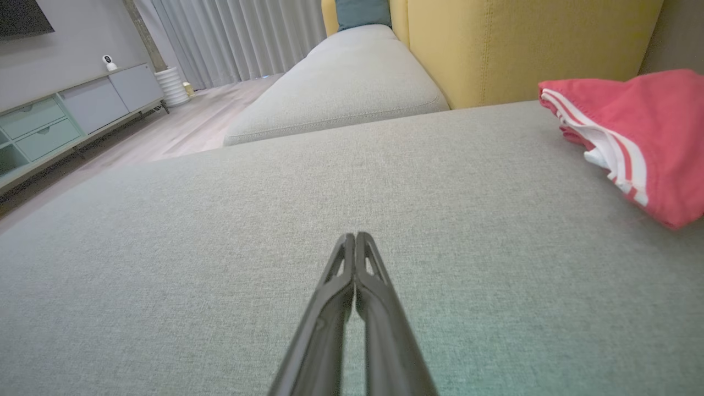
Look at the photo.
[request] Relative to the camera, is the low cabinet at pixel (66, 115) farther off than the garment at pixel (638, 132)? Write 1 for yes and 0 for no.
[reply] 1
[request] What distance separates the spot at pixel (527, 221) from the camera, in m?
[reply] approx. 0.193 metres
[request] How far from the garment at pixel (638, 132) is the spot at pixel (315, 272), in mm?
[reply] approx. 257 millimetres
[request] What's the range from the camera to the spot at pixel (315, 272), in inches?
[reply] approx. 7.6 inches
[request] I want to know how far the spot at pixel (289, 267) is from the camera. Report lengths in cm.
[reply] approx. 20.1 centimetres
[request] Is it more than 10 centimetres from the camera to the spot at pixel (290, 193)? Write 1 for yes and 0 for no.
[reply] 1
